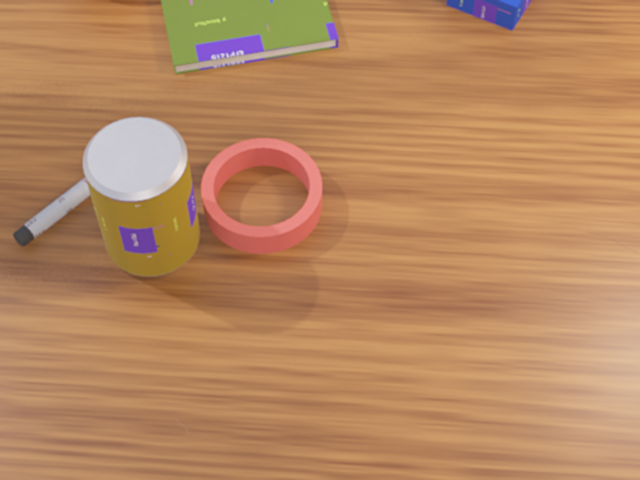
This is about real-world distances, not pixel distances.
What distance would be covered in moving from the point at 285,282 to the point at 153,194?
0.139 meters

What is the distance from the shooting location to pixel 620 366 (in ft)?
2.849

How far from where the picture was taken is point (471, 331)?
2.902 ft

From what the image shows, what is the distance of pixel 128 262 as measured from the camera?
894 millimetres

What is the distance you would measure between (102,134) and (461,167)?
29.7cm

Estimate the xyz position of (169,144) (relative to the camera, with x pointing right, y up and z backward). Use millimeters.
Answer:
(-107, 68, -843)

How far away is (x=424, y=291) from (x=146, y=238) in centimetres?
21.4

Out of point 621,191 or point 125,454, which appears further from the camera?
point 621,191

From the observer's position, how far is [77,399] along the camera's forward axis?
2.807 ft

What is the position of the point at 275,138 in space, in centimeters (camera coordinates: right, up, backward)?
(-3.7, 8.4, -98.4)

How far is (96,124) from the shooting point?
3.256 feet

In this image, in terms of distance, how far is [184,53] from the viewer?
102.0 centimetres

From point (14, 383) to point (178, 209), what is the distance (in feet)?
0.573

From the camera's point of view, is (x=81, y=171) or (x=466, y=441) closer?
(x=466, y=441)

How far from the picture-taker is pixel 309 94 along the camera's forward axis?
1009 mm

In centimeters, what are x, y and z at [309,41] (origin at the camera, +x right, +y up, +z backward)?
(-0.9, 17.2, -102.6)

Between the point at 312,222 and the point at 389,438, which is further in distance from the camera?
the point at 312,222

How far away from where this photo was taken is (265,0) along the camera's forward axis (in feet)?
3.455

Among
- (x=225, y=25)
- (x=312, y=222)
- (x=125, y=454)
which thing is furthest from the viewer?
(x=225, y=25)

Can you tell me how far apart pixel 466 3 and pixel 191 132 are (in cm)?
27.3

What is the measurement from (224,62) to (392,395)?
0.343m

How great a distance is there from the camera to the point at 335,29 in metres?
1.035

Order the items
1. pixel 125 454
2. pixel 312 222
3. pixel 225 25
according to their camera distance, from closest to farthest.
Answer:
pixel 125 454
pixel 312 222
pixel 225 25
